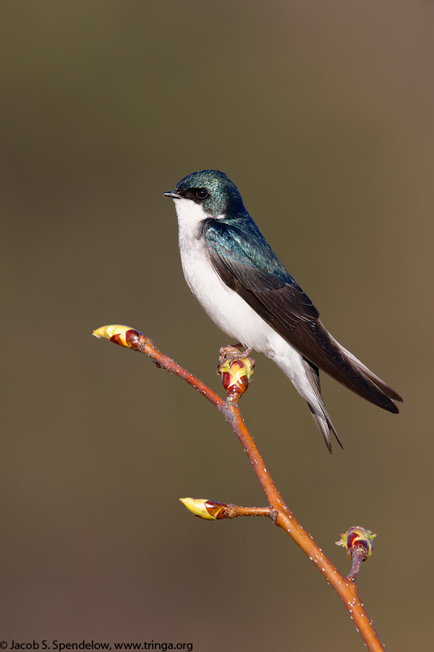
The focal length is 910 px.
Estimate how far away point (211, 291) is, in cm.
36.3
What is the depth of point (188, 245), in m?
0.370
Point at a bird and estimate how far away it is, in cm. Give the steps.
Position in the image: (261, 295)
Opposite edges: (176, 185), (396, 413)
Size in the image = sqrt((396 - 176)**2 + (413 - 185)**2) = 317 px
True size ~ 12.6 cm
Distance from the camera = focal length * true size / size in the image = 910 * 12.6 / 317 = 36.2 cm
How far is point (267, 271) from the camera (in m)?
0.364
